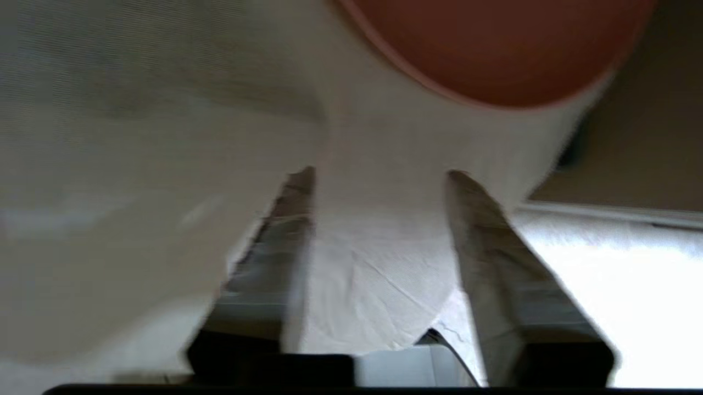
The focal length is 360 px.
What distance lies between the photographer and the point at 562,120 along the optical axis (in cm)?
21.8

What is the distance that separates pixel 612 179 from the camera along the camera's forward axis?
243mm

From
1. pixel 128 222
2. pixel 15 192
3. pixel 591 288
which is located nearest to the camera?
pixel 15 192

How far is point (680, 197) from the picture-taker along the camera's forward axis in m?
0.207

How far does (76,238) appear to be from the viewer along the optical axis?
0.184 m

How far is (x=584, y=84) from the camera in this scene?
0.186 metres

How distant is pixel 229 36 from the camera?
159 mm

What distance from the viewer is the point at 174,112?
0.530 feet

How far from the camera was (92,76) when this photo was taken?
0.144 meters

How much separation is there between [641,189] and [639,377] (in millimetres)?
1132

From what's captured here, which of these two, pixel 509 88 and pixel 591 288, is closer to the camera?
pixel 509 88

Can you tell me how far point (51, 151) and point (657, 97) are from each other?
1.094 feet

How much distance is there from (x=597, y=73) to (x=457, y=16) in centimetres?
8.2

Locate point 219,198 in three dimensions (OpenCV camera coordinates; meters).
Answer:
(-0.075, -0.002, 0.197)

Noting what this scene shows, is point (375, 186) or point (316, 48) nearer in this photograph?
point (316, 48)

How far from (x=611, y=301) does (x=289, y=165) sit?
1111 mm

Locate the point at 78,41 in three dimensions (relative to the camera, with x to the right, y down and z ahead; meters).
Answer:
(-0.110, -0.064, 0.139)

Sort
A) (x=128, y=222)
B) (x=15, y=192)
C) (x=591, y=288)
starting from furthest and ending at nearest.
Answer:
(x=591, y=288) > (x=128, y=222) > (x=15, y=192)

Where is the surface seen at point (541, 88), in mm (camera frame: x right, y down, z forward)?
(101, -61, 189)

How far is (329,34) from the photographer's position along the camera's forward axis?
0.164 meters

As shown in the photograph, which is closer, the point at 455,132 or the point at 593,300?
the point at 455,132

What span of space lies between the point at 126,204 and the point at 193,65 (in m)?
0.082

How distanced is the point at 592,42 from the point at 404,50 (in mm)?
117
